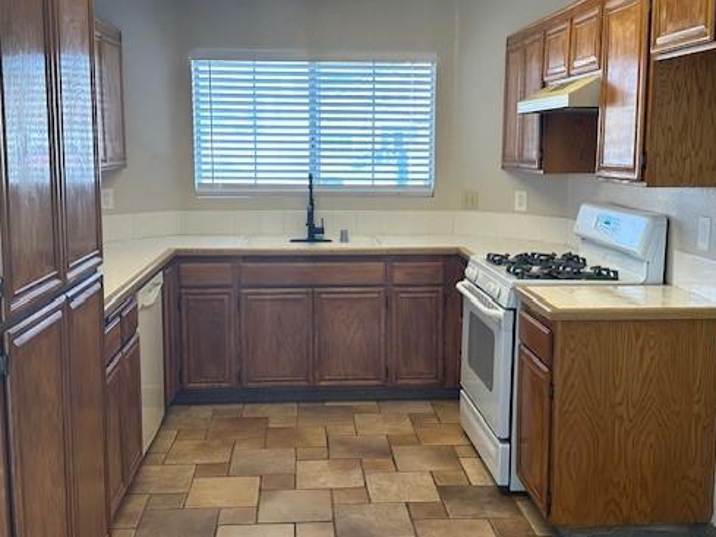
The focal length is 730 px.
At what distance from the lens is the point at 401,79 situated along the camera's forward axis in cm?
459

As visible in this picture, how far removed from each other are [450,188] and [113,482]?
2798 millimetres

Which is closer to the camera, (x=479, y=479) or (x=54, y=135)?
(x=54, y=135)

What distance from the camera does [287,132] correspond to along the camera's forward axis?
4604mm

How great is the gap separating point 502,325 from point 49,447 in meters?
1.84

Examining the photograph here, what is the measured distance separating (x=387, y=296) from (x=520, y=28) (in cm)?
172

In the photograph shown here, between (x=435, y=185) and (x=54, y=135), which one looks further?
(x=435, y=185)

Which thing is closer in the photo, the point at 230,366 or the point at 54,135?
the point at 54,135

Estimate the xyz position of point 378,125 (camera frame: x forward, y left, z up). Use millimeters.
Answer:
(4645, -132, 926)

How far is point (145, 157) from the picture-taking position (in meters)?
4.47

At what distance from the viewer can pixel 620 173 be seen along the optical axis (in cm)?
284

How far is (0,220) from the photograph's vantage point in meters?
1.56

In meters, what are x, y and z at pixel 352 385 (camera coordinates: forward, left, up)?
(4.23, 0.03, -0.68)

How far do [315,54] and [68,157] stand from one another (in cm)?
275

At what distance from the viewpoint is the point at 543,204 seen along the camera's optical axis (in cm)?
422

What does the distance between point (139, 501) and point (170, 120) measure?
2.38 metres

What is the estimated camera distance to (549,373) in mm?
2670

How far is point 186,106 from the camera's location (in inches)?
177

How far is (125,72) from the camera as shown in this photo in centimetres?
434

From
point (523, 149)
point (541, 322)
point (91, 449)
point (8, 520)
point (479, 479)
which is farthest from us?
point (523, 149)

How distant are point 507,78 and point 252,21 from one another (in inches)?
63.0

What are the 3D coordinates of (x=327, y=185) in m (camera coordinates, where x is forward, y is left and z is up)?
(4.67, 0.20, 0.54)

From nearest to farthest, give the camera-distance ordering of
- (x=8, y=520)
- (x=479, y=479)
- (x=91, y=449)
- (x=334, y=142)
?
(x=8, y=520) → (x=91, y=449) → (x=479, y=479) → (x=334, y=142)
